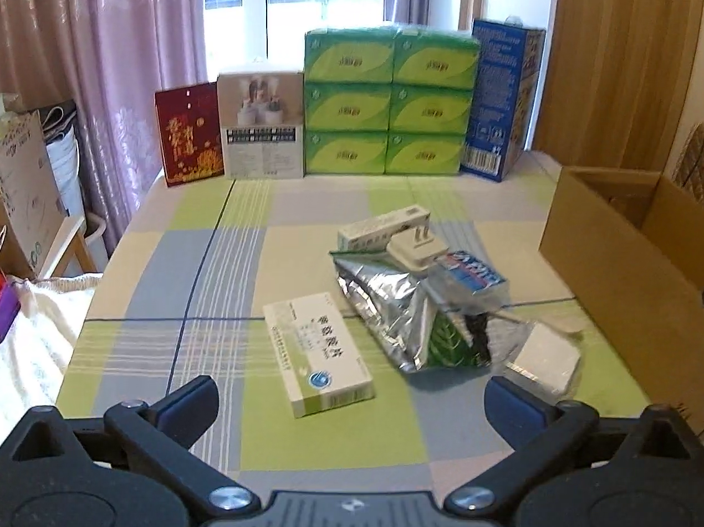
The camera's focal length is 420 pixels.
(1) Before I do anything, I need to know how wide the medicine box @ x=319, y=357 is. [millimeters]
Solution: 70 mm
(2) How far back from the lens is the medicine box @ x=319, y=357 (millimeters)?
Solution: 349 mm
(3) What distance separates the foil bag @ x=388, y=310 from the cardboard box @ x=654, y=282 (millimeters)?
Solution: 267 mm
